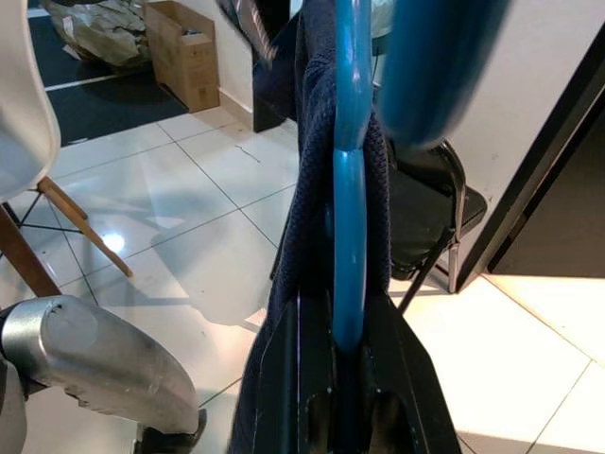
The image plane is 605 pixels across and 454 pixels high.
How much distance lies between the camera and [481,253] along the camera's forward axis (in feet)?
3.363

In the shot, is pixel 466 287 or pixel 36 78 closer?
pixel 36 78

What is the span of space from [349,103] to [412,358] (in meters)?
0.050

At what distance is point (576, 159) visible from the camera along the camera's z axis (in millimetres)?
890

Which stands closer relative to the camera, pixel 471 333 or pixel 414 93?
pixel 414 93

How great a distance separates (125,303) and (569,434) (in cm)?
116.5

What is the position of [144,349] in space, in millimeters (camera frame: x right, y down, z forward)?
(-178, 150, 435)

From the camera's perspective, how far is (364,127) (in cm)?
7.5

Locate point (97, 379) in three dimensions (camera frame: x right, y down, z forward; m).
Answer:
(-0.203, 0.162, 0.382)

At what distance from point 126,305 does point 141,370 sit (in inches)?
29.56

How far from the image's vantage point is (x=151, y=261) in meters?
1.222

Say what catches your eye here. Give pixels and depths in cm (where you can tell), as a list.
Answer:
- blue hanger (347, 236)
- garment (313, 171): 8.4 cm

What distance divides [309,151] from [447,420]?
58 mm

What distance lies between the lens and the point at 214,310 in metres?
1.088

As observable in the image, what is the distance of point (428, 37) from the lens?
0.078m

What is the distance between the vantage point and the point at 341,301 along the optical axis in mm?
72

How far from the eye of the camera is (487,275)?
3.796ft

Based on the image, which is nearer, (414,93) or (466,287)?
(414,93)
